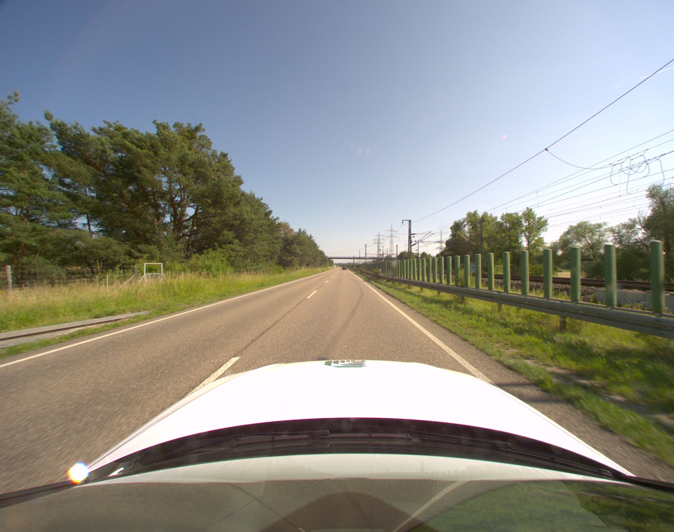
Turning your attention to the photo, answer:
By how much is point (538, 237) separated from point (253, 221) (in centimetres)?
5916

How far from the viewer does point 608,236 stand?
1763 inches

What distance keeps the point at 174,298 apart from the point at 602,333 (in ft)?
48.8

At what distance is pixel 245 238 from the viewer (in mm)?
31056

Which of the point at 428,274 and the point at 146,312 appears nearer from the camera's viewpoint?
the point at 146,312

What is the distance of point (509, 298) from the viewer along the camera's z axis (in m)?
7.02

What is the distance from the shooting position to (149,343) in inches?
205

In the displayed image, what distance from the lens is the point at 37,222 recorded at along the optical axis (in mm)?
17721

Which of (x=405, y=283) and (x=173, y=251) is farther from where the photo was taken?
(x=173, y=251)

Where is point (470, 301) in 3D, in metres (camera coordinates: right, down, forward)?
(4.96, 1.41, 9.76)

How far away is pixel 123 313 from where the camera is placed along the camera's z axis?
8710 millimetres

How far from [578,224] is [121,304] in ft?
200

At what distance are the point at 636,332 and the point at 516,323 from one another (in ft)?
7.56

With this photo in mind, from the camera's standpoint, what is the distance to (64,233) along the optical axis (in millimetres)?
17309

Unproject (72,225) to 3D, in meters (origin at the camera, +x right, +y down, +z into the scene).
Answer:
(-20.48, -2.95, 19.15)

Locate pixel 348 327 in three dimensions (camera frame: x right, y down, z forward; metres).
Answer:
(0.18, 1.56, 6.35)

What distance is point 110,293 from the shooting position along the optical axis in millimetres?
9988

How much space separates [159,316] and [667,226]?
56482 millimetres

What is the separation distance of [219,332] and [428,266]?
33.3ft

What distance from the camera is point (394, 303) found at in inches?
407

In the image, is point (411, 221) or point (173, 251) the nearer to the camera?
point (173, 251)

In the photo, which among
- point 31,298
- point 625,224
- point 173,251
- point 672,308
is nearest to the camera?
point 31,298

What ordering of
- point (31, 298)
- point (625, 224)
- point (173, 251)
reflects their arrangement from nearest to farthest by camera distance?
point (31, 298) → point (173, 251) → point (625, 224)
